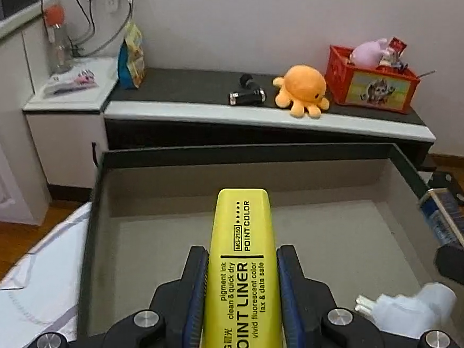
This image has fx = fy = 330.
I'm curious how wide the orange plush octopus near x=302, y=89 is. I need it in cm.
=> 17.0 centimeters
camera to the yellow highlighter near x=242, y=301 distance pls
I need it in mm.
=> 95 millimeters
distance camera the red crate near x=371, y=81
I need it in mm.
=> 1090 millimeters
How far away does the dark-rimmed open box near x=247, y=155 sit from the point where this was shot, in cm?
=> 28.1 centimeters
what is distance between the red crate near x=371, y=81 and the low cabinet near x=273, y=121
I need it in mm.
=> 421 millimeters
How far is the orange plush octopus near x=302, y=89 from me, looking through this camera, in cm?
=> 102.2 centimeters
